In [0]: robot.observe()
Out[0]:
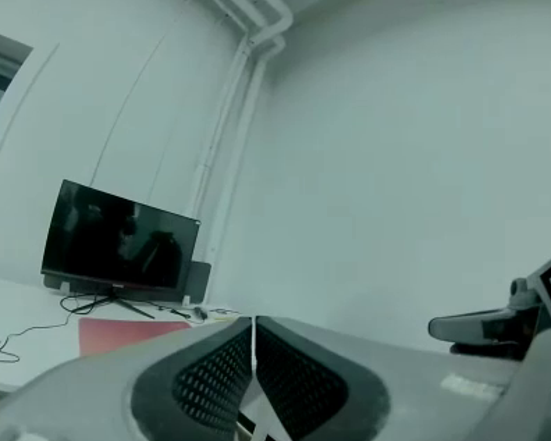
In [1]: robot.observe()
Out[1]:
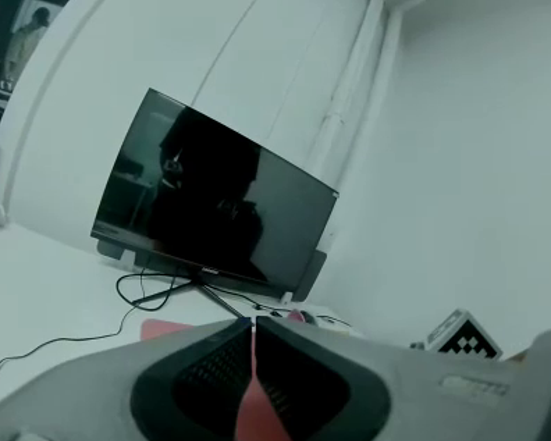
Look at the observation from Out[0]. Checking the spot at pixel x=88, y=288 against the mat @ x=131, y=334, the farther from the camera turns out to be the spot at pixel x=88, y=288.
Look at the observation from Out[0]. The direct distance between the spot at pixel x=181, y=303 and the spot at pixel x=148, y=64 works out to 140 centimetres.
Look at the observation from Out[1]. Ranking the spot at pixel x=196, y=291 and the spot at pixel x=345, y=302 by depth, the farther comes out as the spot at pixel x=345, y=302.
